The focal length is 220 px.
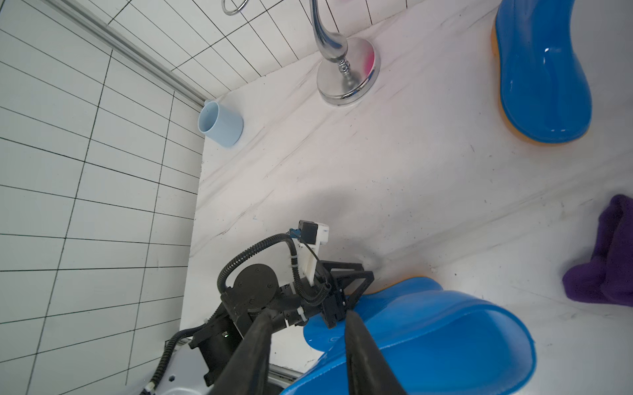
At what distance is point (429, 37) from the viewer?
46.5 cm

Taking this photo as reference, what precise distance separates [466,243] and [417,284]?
97 millimetres

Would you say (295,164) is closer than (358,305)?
No

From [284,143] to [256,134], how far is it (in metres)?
0.113

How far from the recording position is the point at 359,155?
1.578 ft

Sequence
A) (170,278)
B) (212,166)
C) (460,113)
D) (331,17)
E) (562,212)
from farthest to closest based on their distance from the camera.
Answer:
(212,166)
(170,278)
(331,17)
(460,113)
(562,212)

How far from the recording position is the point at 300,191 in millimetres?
531

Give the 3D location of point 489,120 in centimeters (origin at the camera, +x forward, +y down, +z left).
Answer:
(38.4, -12.1, -29.2)

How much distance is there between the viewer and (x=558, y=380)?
0.937 ft

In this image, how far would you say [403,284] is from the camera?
379 mm

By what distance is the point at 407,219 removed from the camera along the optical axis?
0.408 metres

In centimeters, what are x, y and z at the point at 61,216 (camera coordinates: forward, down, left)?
(45.6, 3.8, 54.1)

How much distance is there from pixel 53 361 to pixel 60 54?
23.88 inches

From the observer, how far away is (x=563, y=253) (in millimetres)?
309

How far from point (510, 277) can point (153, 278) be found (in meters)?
0.781

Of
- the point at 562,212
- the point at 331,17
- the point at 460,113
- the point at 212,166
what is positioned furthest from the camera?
the point at 212,166

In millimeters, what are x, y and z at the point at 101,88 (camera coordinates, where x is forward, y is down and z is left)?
(540, -254, 539)

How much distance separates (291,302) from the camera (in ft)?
1.054

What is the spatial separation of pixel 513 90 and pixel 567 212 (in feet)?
0.590

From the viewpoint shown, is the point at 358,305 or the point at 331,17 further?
the point at 331,17

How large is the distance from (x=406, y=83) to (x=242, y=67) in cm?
47.3

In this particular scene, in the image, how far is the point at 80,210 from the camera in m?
0.484
